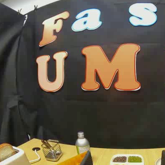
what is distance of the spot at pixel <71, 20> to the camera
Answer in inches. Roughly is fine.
The camera depth at the spot at pixel <71, 20> is 39 inches.
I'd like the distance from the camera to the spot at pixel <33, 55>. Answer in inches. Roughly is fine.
Measured from the camera, the spot at pixel <33, 55> is 45 inches away.
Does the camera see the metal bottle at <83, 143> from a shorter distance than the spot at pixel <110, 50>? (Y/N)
Y
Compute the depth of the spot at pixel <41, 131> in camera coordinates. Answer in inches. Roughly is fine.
The spot at pixel <41, 131> appears at a camera distance of 45 inches.
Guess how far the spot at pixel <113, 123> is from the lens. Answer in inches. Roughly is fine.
In this image, the depth of the spot at pixel <113, 123> is roughly 31 inches.
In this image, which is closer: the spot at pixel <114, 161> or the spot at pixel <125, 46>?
Of the spot at pixel <114, 161> and the spot at pixel <125, 46>, the camera is closer to the spot at pixel <114, 161>.
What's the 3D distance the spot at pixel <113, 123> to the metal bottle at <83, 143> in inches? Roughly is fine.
Going straight from the spot at pixel <113, 123> to the metal bottle at <83, 143> covers 13 inches.
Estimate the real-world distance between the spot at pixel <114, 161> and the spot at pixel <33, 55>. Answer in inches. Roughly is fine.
The segment joining the spot at pixel <114, 161> and the spot at pixel <33, 55> has a length of 43 inches.
